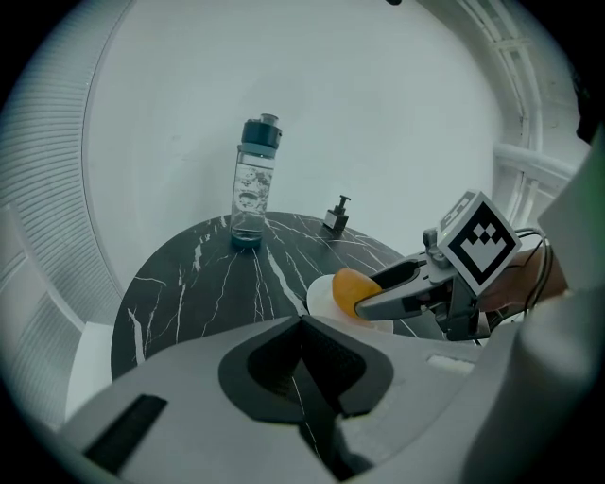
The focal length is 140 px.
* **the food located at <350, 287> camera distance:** 0.18 meters
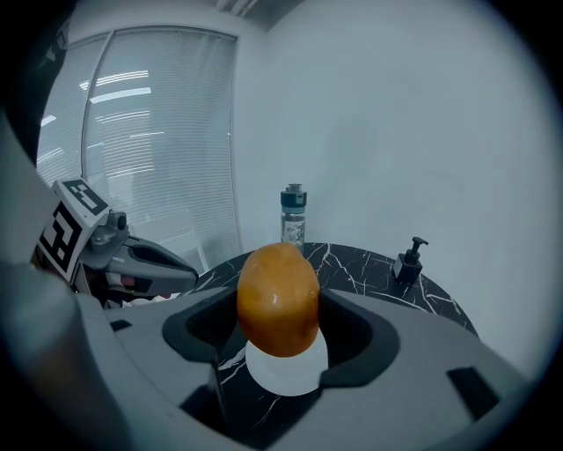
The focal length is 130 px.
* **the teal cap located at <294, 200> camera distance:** 0.32 meters
